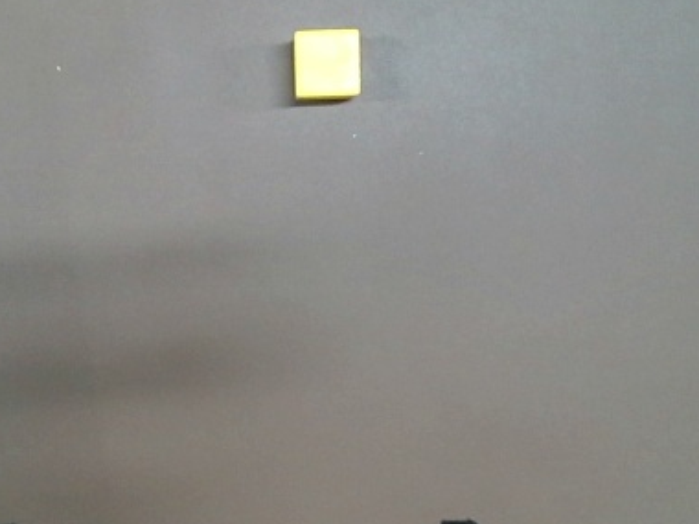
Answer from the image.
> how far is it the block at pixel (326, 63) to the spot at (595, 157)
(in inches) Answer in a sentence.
They're about 9.8 inches apart.
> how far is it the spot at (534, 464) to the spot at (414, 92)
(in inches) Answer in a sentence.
They're about 14.2 inches apart.
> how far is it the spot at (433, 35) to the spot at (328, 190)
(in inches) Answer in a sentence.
They're about 6.1 inches apart.
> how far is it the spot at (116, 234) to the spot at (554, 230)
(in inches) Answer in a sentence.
They're about 15.1 inches apart.
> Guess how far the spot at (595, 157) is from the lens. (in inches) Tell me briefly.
About 25.0 inches.
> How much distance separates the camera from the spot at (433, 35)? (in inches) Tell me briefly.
About 23.8 inches.
